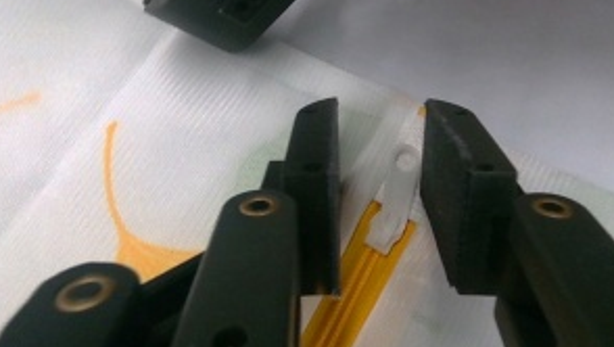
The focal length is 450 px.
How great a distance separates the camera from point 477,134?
0.271ft

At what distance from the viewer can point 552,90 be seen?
0.405 feet

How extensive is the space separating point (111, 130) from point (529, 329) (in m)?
0.101

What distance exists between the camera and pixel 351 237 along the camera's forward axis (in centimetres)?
10.7

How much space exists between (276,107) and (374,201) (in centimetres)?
3.5

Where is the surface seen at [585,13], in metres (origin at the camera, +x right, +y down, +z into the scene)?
(0.089, -0.051, 0.133)

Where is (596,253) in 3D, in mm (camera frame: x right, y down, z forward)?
(40, 11, 59)

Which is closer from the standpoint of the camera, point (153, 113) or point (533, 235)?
point (533, 235)

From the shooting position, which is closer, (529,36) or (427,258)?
(427,258)

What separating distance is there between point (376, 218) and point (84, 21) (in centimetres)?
9.3

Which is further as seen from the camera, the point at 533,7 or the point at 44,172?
the point at 533,7

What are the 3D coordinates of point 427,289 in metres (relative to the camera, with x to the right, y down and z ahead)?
(0.028, 0.027, 0.105)

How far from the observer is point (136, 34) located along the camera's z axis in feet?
0.407

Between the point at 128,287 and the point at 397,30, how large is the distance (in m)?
0.101

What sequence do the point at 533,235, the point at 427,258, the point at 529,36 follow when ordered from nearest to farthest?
the point at 533,235 < the point at 427,258 < the point at 529,36

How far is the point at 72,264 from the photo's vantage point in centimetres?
10.5

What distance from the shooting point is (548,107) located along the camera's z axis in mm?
122

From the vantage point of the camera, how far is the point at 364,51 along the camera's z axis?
0.126 m

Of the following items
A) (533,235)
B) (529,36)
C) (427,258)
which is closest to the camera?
(533,235)

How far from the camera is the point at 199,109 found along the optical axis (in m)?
0.118

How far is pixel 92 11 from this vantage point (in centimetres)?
12.6

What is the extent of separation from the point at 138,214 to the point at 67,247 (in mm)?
16

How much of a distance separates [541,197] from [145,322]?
0.204ft
